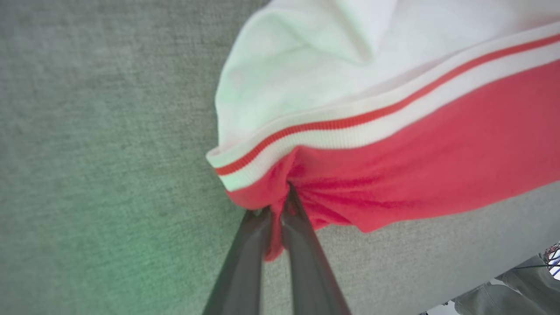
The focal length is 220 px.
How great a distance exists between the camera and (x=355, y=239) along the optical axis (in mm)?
122

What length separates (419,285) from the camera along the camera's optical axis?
15.6 centimetres

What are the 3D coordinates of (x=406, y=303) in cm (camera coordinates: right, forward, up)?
(9.8, 16.1, -11.7)

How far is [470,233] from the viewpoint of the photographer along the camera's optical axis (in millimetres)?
147

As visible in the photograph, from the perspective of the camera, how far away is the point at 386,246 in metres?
0.130

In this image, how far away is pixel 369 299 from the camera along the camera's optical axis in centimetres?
14.6

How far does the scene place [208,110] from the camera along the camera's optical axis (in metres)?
0.075

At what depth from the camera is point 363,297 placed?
143 millimetres

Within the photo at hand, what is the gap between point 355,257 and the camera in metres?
0.127

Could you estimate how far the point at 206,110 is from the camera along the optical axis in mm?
75
